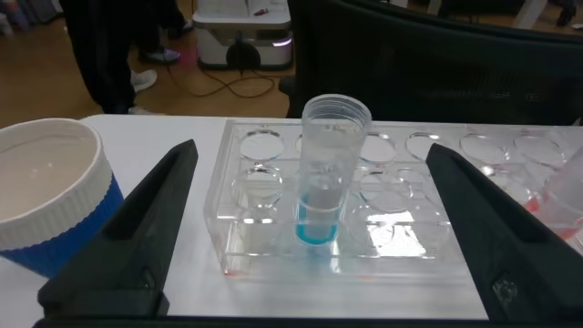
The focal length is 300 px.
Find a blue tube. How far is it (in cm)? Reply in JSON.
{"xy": [330, 173], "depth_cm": 13.9}
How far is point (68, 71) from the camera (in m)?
1.786
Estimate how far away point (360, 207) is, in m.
0.186
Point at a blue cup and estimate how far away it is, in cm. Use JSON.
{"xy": [46, 205], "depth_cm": 12.9}
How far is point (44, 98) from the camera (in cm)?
158.1
